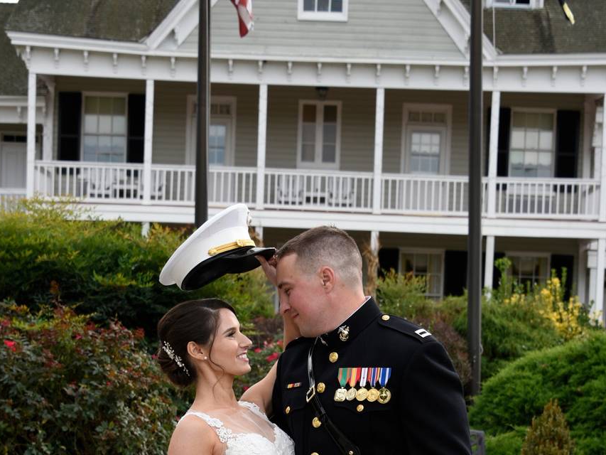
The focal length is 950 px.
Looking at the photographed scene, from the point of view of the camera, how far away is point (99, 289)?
8.21m

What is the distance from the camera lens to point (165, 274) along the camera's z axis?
3559 mm

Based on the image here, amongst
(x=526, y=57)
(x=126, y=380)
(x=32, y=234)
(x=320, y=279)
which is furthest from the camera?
(x=526, y=57)

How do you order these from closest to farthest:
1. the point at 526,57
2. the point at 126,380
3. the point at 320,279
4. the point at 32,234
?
the point at 320,279 → the point at 126,380 → the point at 32,234 → the point at 526,57

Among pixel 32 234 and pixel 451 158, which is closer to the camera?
pixel 32 234

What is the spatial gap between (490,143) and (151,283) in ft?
42.3

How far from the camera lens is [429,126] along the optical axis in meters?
21.7

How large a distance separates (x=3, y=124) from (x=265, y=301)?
11.8m

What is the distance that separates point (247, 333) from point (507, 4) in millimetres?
15742

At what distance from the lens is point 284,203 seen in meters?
20.2

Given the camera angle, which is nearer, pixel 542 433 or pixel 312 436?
pixel 312 436

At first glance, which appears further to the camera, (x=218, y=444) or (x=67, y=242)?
(x=67, y=242)

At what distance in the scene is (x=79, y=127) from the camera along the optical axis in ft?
69.9

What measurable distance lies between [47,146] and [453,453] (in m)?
19.1

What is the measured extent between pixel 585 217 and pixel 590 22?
4.62 meters

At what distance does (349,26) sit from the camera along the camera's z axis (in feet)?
66.5

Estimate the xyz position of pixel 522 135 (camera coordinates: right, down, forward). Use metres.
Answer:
(5.00, -2.10, 21.63)

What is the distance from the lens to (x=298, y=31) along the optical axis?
20265mm

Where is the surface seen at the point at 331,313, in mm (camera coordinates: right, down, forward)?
(99, 297, 3289)

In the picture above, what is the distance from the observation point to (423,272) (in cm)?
2185

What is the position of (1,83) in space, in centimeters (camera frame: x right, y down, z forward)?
(-701, -335, 2204)

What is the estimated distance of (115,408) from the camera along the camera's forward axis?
19.6ft

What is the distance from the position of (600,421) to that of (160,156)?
15.8 meters
